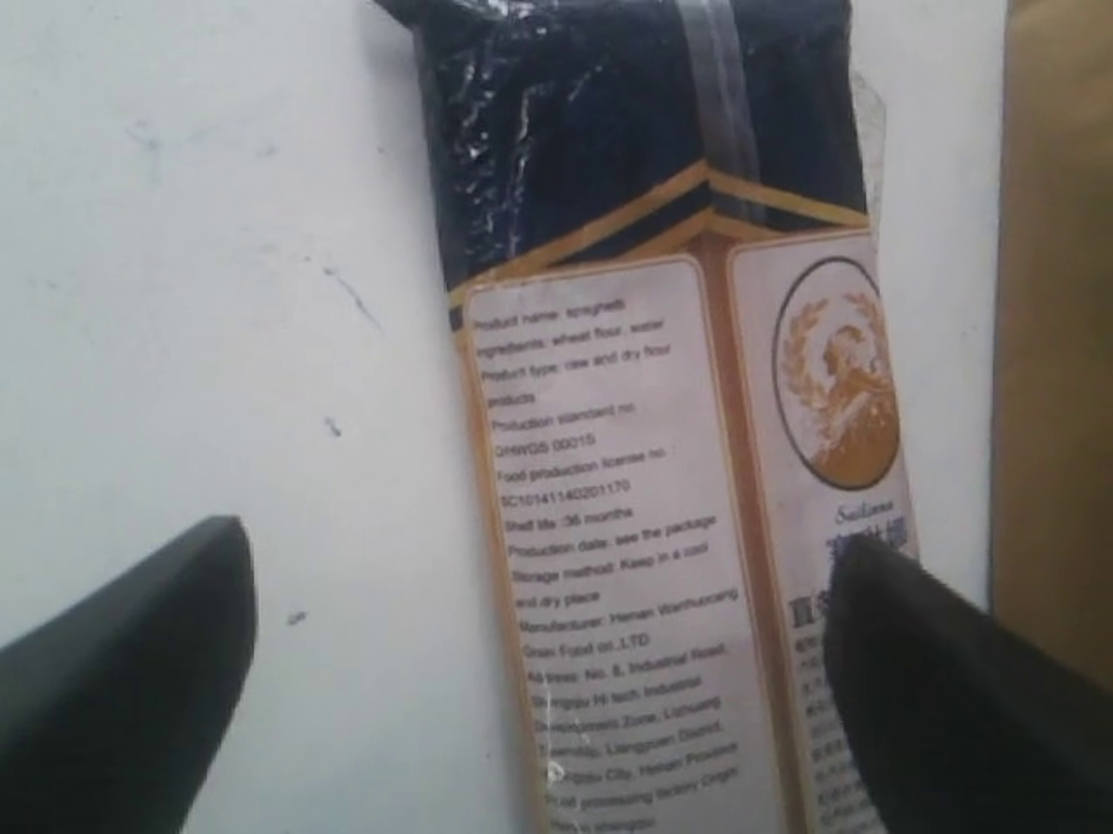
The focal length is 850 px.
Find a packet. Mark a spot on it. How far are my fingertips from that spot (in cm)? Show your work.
Where the fingertips would meet: at (549, 605), depth ~ 12.0 cm
Packet: at (666, 320), depth ~ 15.2 cm
Ahead = object depth - fingertip depth = 15.2 - 12.0 = 3.2 cm
Right of the fingertips ~ 2.1 cm
Down from the fingertips ~ -4.2 cm
Straight-line distance = sqrt(ahead**2 + right**2 + down**2) = sqrt(3.2**2 + 2.1**2 + (-4.2)**2) = 5.7 cm
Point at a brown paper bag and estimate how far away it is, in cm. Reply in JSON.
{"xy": [1053, 409], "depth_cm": 19.5}
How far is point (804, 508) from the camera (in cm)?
15.9
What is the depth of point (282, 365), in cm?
15.9
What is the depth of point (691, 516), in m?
0.15
